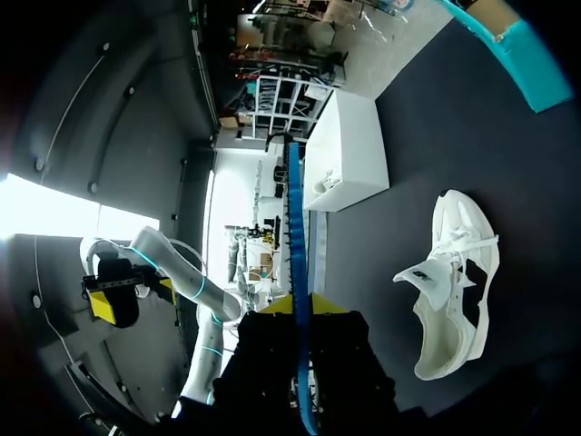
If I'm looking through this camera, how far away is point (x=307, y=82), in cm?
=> Point (x=307, y=82) sits about 252.6 cm away.
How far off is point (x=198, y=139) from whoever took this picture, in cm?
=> Somewhere near 427.2 cm.
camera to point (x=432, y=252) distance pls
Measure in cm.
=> Maybe 21.7 cm.
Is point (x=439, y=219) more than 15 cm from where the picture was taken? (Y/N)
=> Y
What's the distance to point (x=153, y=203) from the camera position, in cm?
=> The depth is 304.2 cm.
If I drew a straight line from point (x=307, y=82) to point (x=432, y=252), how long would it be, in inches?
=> Around 130.6 in.
